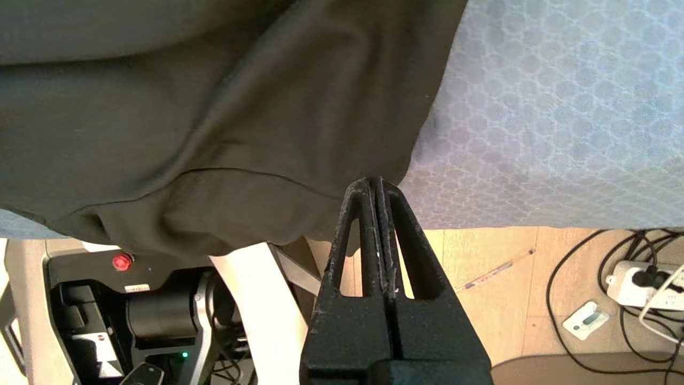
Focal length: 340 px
width of the small white tag near (585, 321): 3.1 in
